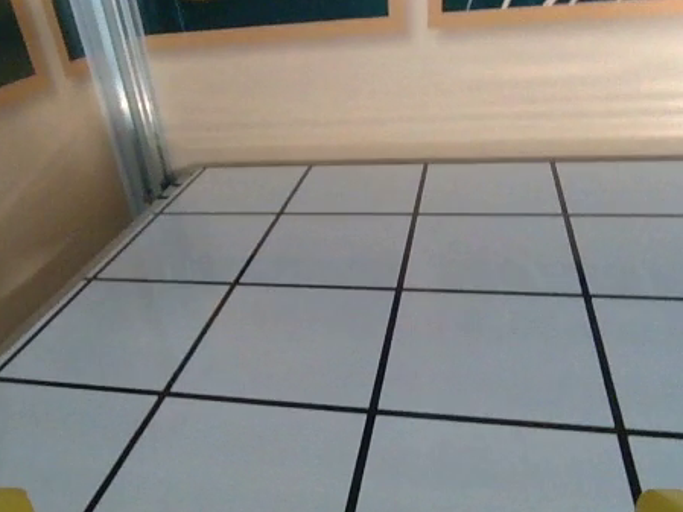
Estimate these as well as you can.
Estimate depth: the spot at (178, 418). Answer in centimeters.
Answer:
26.3 cm.
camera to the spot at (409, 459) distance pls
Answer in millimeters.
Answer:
232 mm.
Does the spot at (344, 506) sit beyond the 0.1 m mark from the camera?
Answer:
Yes.
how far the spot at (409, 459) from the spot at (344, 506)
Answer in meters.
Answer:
0.033 m.
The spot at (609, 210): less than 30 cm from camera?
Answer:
No.
